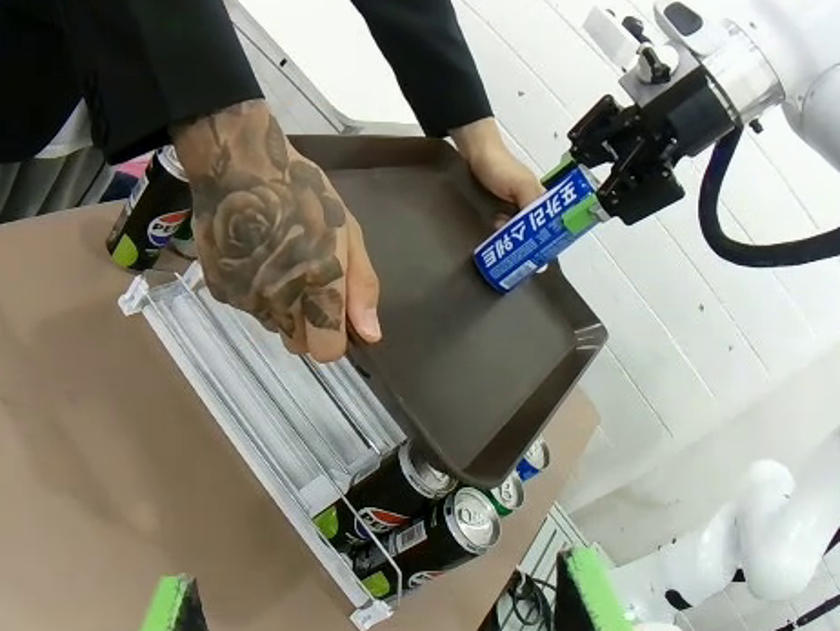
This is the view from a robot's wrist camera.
### Before I do anything, I need to know how wide the blue can @ [564, 213] is. Measure in centimeters. No need to be exact. Tell me briefly.
About 5 centimeters.

### the depth at the can rack (centimeters)? No need to be exact. Tell me briefly.
65 centimeters from the camera.

### How far away does the blue can @ [564, 213] sit from the point where this was shot (centimeters)? No need to be exact. Tell me briefly.
That's 55 centimeters.

